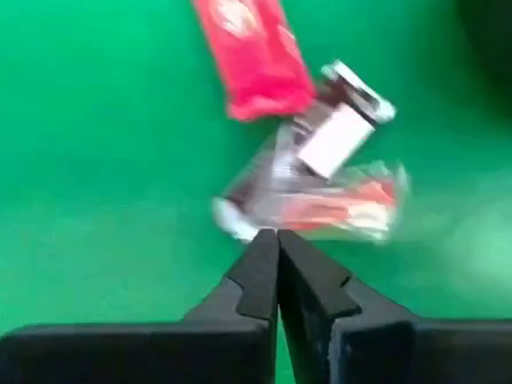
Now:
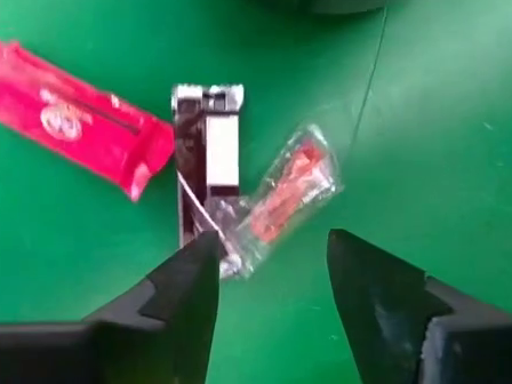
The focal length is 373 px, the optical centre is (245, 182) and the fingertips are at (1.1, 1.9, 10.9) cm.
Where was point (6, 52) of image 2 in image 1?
out of view
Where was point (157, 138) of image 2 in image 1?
[293, 87]
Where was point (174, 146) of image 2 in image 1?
[304, 106]
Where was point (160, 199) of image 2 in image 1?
[250, 137]
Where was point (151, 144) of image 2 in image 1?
[285, 89]
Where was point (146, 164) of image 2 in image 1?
[268, 99]
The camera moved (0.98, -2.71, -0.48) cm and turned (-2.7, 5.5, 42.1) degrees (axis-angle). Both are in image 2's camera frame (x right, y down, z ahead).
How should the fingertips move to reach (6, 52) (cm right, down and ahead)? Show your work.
In image 1: out of view, so can't triangulate
Estimated depth ≈ 16.6 cm
Right of the camera ≈ -10.8 cm
Down from the camera ≈ -5.9 cm
Offset = (right, down, depth) - fingertips = (-10.8, -5.9, 16.6) - (1.1, 1.9, 10.9) = (-11.9, -7.8, 5.7) cm
Is that point where the fingertips would close? no
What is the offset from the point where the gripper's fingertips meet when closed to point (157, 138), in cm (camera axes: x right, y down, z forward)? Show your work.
In image 1: (293, 87)
Lens distortion: small
Corrected for the turn = (293, 87) rotated by (2.7, -5.5, -42.1) degrees = (177, 74)
Disparity in y = 74 - 138 = -64 px
Pixels from centre = 74 - 182 = -108 px
Depth = (focal length × move down - pixels from centre × move ahead) / disparity = (373 × (-2.71) - (-108) × (-0.48)) / (-64) = (-1010.83 - 51.84) / (-64) = -1062.67 / (-64) = 16.6 cm
Right of the camera = (x - centre x) × depth / focal length = (157 - 245) × 16.6 / 373 = -3.9 cm
Down from the camera = (y - centre y) × depth / focal length = (138 - 182) × 16.6 / 373 = -2.0 cm
Offset = (right, down, depth) - fingertips = (-3.9, -2.0, 16.6) - (1.1, 1.9, 10.9) = (-5.0, -3.9, 5.7) cm
Is that point where the fingertips would close? no
